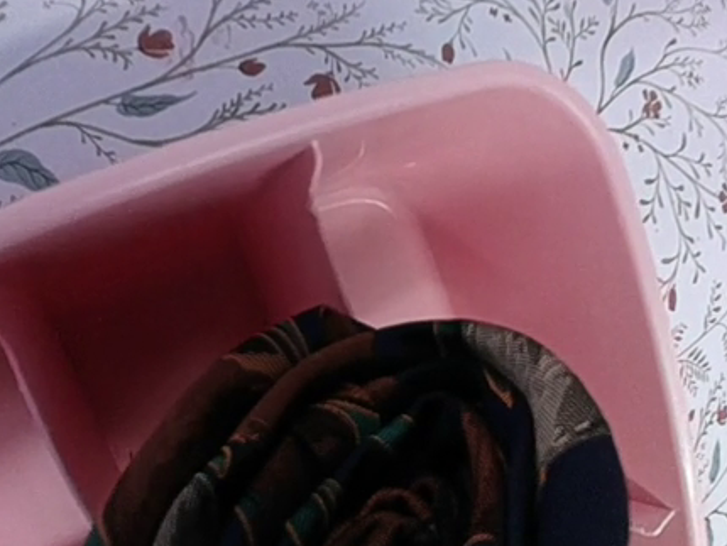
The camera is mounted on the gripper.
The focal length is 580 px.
[request] How much distance separates the camera from the spot at (x=513, y=154)?
[reply] About 129 mm from the camera.
[request] depth from camera for the spot at (x=257, y=174)
[reply] About 101 mm from the camera.
[request] Using depth, how far is the spot at (x=284, y=411) from the spot at (x=257, y=174)?
[reply] Somewhere around 45 mm.
